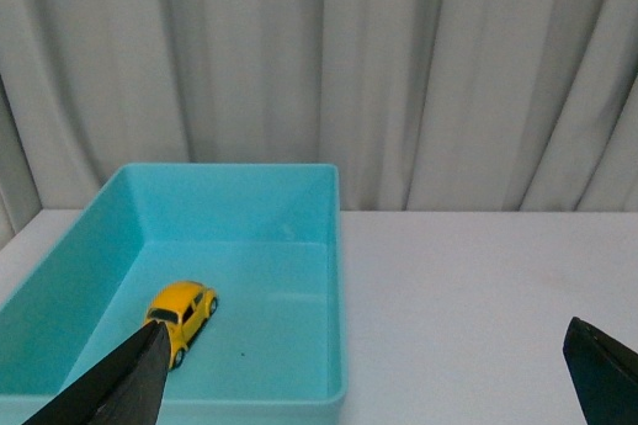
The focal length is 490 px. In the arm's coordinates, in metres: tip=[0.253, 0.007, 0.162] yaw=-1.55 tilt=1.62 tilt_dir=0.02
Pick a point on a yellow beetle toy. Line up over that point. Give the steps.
Yellow beetle toy: at (181, 315)
Where the gripper would land: below the image
Gap right in the image ≈ -0.114 m
Gap up in the image ≈ 0.241 m
Image right, in the arm's axes = (cos(yaw), sin(yaw)) = (cos(-1.55), sin(-1.55)) = (0.021, -1.000)
Image up, in the arm's axes = (-sin(yaw), cos(yaw)) = (1.000, 0.021)
Move = gap right × image right + gap up × image up = -0.114 × (0.021, -1.000) + 0.241 × (1.000, 0.021) = (0.239, 0.119) m
New position = tip + move = (0.253, 0.007) + (0.239, 0.119) = (0.492, 0.126) m
Length of the move = √(0.239² + 0.119²) = 0.267 m
Lined up before moving (within 0.02 m)? 0.267 ≥ 0.02, so no
